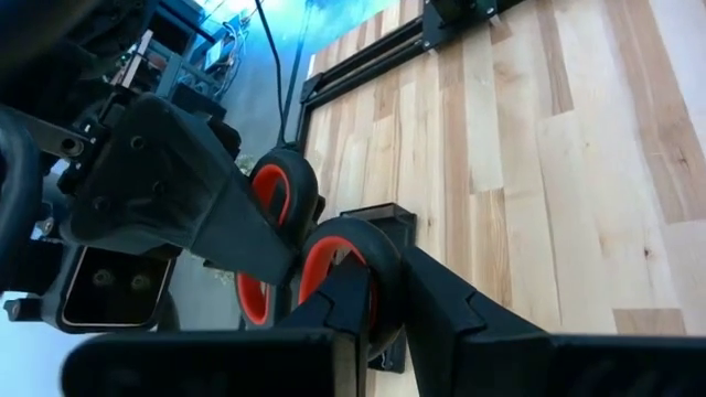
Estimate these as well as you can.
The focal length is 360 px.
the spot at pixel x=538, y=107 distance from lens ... 45 centimeters
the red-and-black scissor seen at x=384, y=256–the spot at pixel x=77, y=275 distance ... 14 centimeters
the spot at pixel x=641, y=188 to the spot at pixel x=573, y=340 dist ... 40 centimeters
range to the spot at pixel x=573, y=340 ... 4 centimeters
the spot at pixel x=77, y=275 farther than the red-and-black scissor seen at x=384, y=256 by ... 6 centimeters
